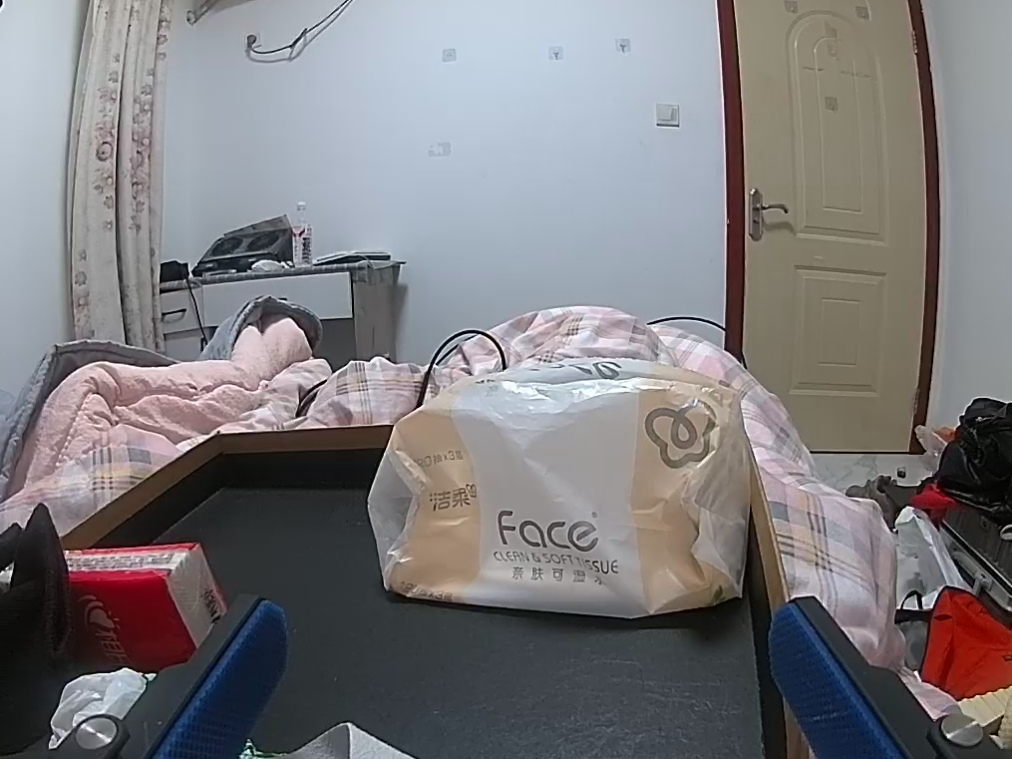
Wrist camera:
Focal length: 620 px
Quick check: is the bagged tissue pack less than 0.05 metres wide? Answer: no
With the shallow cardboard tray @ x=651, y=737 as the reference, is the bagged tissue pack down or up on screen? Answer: up
